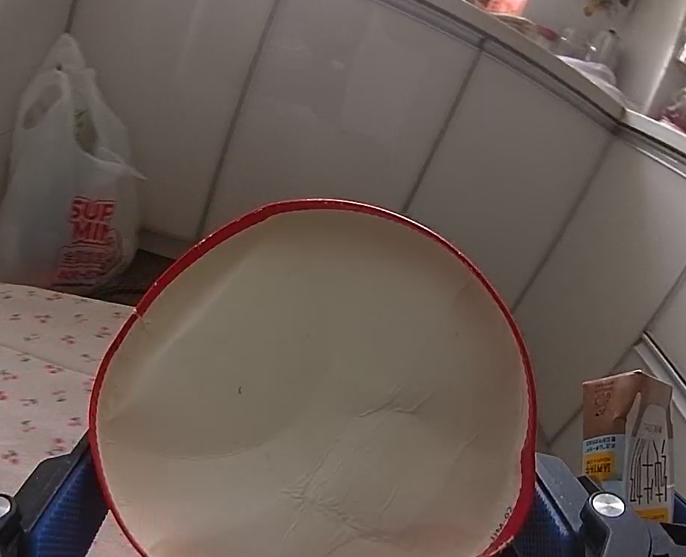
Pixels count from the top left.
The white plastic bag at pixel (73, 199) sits 68.1 centimetres from the camera.
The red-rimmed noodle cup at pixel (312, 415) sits 10.0 centimetres from the camera.
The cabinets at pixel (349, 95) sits 84.2 centimetres from the camera.
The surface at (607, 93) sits 84.9 centimetres from the camera.
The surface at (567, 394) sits 87.2 centimetres from the camera.
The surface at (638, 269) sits 77.8 centimetres from the camera.
